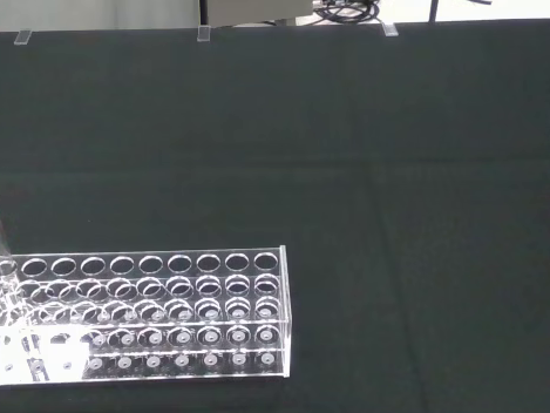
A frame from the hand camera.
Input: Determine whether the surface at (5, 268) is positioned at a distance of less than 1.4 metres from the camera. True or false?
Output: True
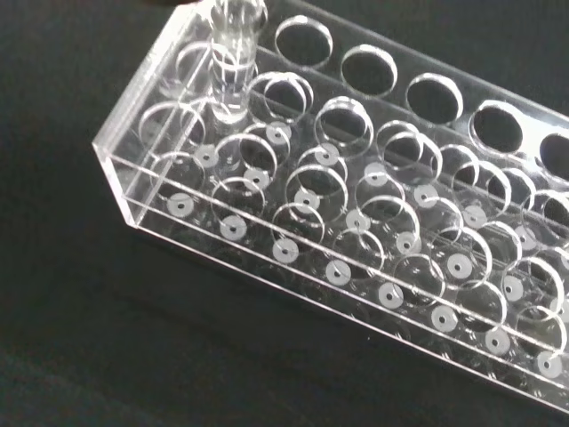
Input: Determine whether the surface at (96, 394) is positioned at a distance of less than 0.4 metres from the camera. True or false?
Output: True
